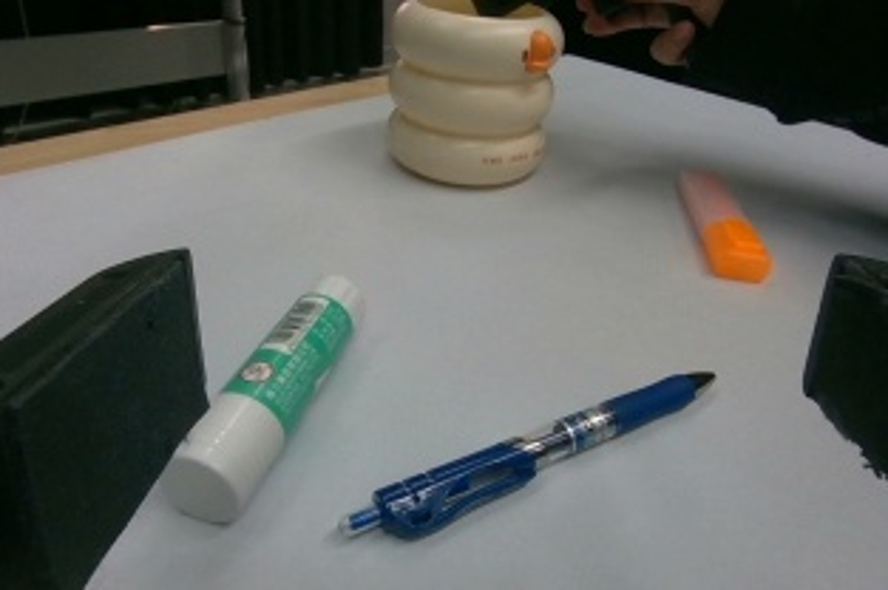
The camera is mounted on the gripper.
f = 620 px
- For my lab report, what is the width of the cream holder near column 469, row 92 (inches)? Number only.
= 3.7
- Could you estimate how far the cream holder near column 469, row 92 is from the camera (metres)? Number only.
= 0.345
